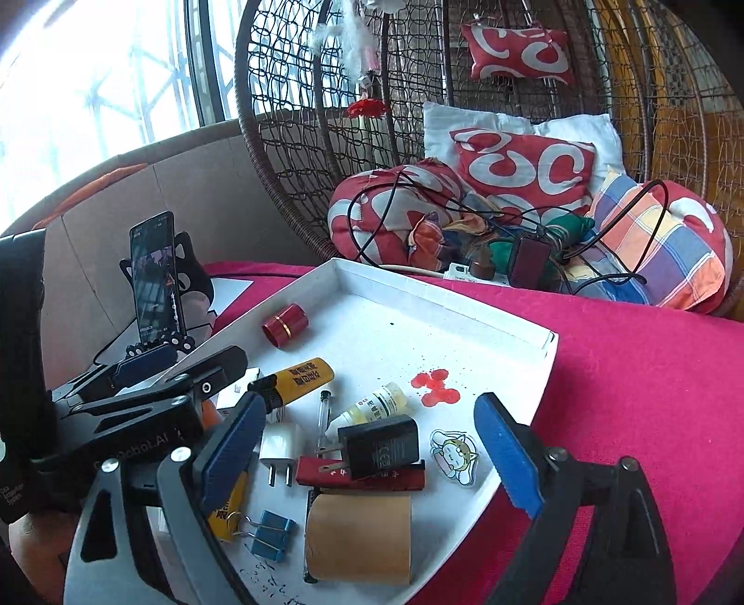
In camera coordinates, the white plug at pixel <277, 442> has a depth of 16.8 cm.
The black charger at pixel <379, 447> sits 14.5 cm from the camera.
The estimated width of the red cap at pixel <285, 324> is 2.9 cm.
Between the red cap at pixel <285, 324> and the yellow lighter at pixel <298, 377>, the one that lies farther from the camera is the red cap.
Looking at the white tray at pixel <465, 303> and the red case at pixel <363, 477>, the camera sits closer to the red case.
